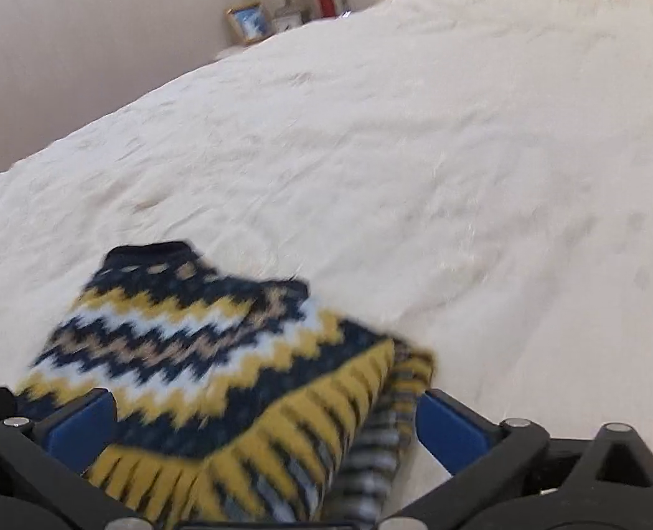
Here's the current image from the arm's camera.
Query: Distance of the point at (390, 71) from the lens?
A: 2493 millimeters B: 648 millimeters C: 1271 millimeters
Result: B
Query: Guess how far the point at (589, 109) is from the lens.
A: 459 millimeters B: 230 millimeters C: 913 millimeters D: 1819 millimeters
Result: A
Query: How far does the point at (88, 137) lie from the point of view of this shot?
A: 706 millimeters B: 345 millimeters
Result: A
Query: Quick one: depth of the point at (453, 302)?
A: 563 millimeters B: 122 millimeters C: 1211 millimeters D: 262 millimeters
Result: D
Query: Measure how far the point at (126, 177) and the point at (390, 71) are from each other.
A: 226 millimeters B: 125 millimeters C: 406 millimeters
Result: C
Query: So how far away from us is the point at (311, 195) in this picture?
A: 627 millimeters B: 249 millimeters C: 395 millimeters
Result: C
Query: Is it more than 700 millimeters from the camera to the point at (40, 48)?
A: Yes B: No
Result: A
Query: distance from camera to the point at (126, 177)?
A: 765 millimeters B: 515 millimeters C: 1137 millimeters D: 347 millimeters
Result: B
